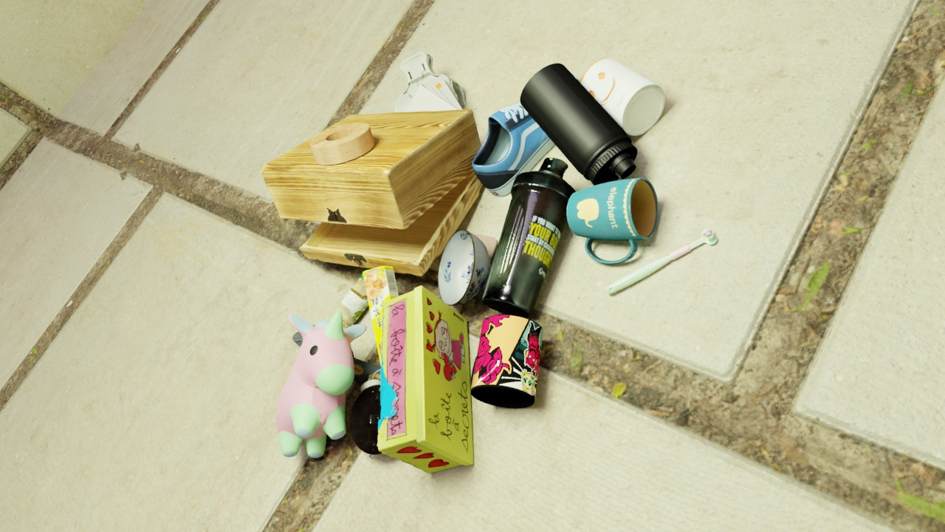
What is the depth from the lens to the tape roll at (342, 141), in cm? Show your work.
Opposite edges: (312, 154), (372, 134)
Real size across the view ≈ 9.4 cm
Size in pixels = √((372 - 312)² + (154 - 134)²) = 63 px
Focal length ≈ 680 px
Depth = focal length × real size / size in pixels = 680 × 9.4 / 63 = 101.5 cm
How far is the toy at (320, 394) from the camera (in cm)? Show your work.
Opposite edges: (337, 311), (316, 458)
Real size across the view ≈ 21.9 cm
Size in pixels = √((337 - 316)² + (458 - 311)²) = 148 px
Depth = focal length × real size / size in pixels = 680 × 21.9 / 148 = 100.6 cm
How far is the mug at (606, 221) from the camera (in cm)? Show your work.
Opposite edges: (566, 220), (658, 220)
Real size across the view ≈ 12.5 cm
Size in pixels = 658 - 566 = 92 px
Depth = focal length × real size / size in pixels = 680 × 12.5 / 92 = 92.4 cm
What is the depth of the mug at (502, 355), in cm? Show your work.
Opposite edges: (506, 314), (506, 408)
Real size across the view ≈ 12.4 cm
Size in pixels = 408 - 314 = 94 px
Depth = focal length × real size / size in pixels = 680 × 12.4 / 94 = 89.7 cm
